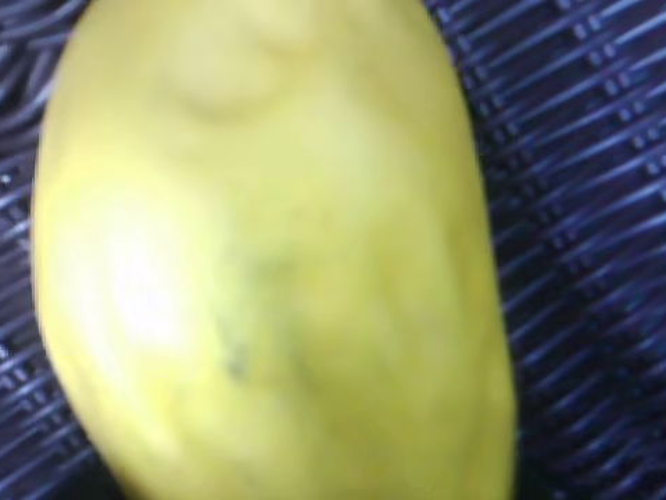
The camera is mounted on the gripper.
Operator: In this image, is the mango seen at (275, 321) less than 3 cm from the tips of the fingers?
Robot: no
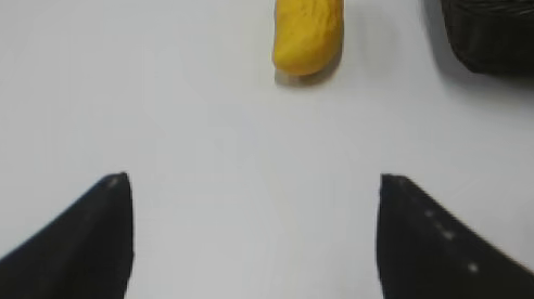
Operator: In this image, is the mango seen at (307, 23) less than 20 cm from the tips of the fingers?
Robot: no
